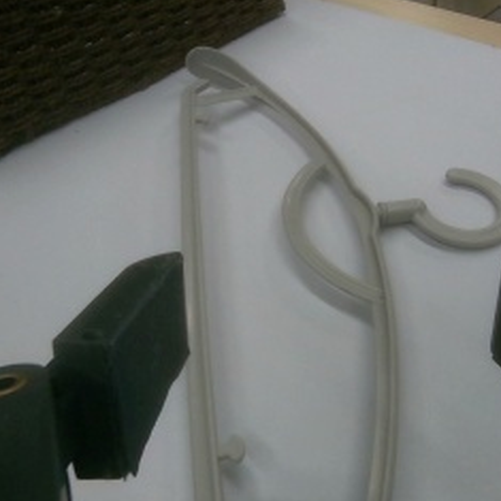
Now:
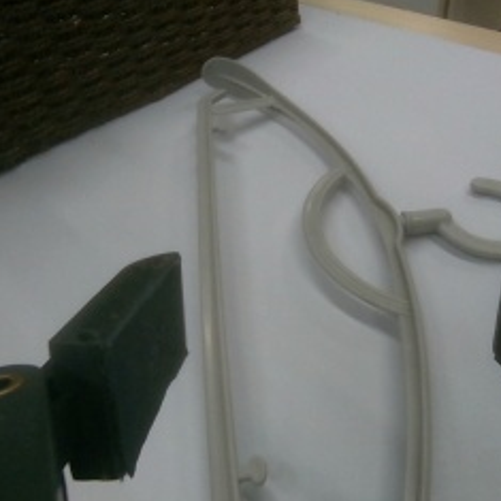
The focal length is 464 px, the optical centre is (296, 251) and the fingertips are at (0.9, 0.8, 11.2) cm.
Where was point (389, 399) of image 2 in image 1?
[360, 382]
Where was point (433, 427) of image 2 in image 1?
[402, 408]
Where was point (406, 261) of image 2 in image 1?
[380, 250]
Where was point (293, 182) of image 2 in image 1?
[274, 172]
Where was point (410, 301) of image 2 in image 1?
[383, 289]
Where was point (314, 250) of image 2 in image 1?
[293, 240]
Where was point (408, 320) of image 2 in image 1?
[380, 307]
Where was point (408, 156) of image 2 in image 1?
[386, 147]
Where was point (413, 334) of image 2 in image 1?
[385, 320]
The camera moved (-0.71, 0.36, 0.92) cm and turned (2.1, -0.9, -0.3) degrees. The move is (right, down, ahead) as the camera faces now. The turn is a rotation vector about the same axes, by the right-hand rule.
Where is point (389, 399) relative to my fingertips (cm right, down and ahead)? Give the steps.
Same point in image 1: (360, 382)
Lens distortion: small
Without the rotation = (360, 382) rotated by (-2.1, 0.9, 0.3) degrees = (367, 401)
Parallax in x = 367 − 389 = -22 px
Pixels from centre = 367 − 296 = 71 px
Depth = (focal length × move right − pixels from centre × move ahead) ÷ parallax = (464 × (-0.71) − 71 × 0.92) ÷ (-22) = (-329.44 − 65.32) ÷ (-22) = -394.76 ÷ (-22) = 17.9 cm
Right of the camera = (x − centre x) × depth ÷ focal length = (389 − 296) × 17.9 ÷ 464 = 3.6 cm
Down from the camera = (y − centre y) × depth ÷ focal length = (399 − 251) × 17.9 ÷ 464 = 5.7 cm
Offset = (right, down, depth) − fingertips = (3.6, 5.7, 17.9) − (0.9, 0.8, 11.2) = (2.7, 4.9, 6.7) cm
Between the fingers? no
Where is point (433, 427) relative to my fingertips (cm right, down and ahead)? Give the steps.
Same point in image 1: (402, 408)
Lens distortion: small
Without the rotation = (402, 408) rotated by (-2.1, 0.9, 0.3) degrees = (410, 428)
Parallax in x = 410 − 433 = -23 px
Pixels from centre = 410 − 296 = 114 px
Depth = (focal length × move right − pixels from centre × move ahead) ÷ parallax = (464 × (-0.71) − 114 × 0.92) ÷ (-23) = (-329.44 − 104.88) ÷ (-23) = -434.32 ÷ (-23) = 18.9 cm
Right of the camera = (x − centre x) × depth ÷ focal length = (433 − 296) × 18.9 ÷ 464 = 5.6 cm
Down from the camera = (y − centre y) × depth ÷ focal length = (427 − 251) × 18.9 ÷ 464 = 7.2 cm
Offset = (right, down, depth) − fingertips = (5.6, 7.2, 18.9) − (0.9, 0.8, 11.2) = (4.7, 6.4, 7.7) cm
Between the fingers? no
